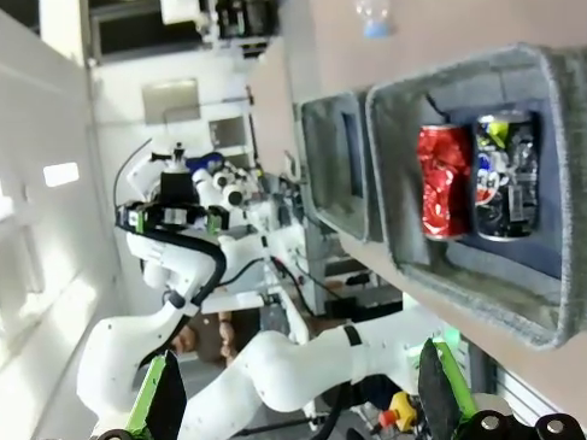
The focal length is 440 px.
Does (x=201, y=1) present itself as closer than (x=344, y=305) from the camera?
No

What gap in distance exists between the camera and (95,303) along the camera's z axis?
12.999 feet

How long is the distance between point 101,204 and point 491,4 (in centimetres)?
502.8

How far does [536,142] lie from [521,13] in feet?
0.388

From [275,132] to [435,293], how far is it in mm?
1597

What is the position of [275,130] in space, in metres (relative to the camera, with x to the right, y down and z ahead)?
(-0.078, -0.396, 1.935)

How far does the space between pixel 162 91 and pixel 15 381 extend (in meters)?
3.881

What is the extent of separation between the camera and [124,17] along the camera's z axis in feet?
15.866

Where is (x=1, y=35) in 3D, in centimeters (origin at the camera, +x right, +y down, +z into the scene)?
(-215.2, -142.2, 258.7)

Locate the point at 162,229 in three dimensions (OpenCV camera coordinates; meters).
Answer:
(-0.196, 0.013, 0.642)

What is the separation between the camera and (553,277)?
346mm

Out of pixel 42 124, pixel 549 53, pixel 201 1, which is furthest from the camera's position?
pixel 201 1

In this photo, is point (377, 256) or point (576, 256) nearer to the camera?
point (576, 256)

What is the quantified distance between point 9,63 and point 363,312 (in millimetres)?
3067

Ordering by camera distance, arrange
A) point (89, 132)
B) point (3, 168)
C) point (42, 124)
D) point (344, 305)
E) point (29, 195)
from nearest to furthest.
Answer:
point (344, 305), point (3, 168), point (29, 195), point (42, 124), point (89, 132)

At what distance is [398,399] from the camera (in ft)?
3.268

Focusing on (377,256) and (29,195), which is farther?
(29,195)

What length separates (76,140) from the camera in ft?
13.927

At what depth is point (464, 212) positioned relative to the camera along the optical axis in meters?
0.463

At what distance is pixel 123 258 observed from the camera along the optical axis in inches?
197.24

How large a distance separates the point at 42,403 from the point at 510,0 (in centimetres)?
311.9

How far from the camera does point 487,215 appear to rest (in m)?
0.369

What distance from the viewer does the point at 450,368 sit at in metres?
0.115
